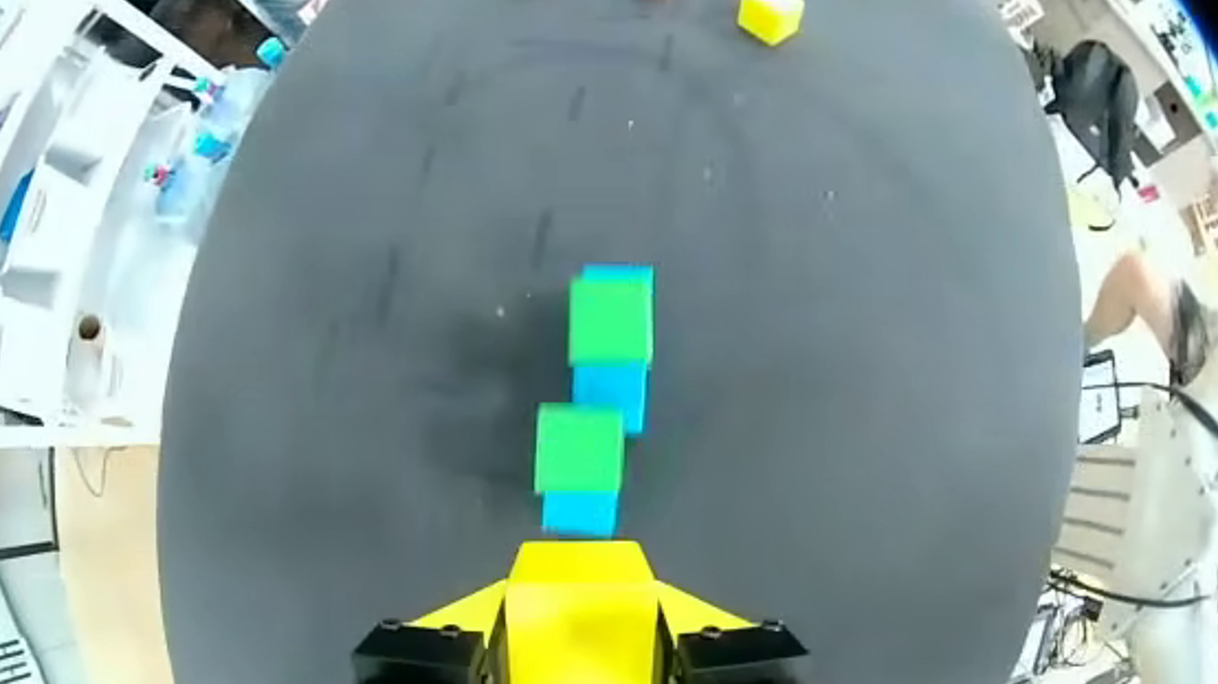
how far away is the green cube located at (581, 436) from the camera in this shot
No need to be exact.
Answer:
16 cm.
What gripper opening do I need for the green cube located at (581, 436)? No need to be exact.
Answer:
3 cm.
Guess how far the blue cube located at (585, 513) is from the lens. No need to be exact.
Answer:
19 cm.
Let me check the distance from the blue cube located at (585, 513) to the green cube located at (581, 436). No need to be exact.
Answer:
4 cm.
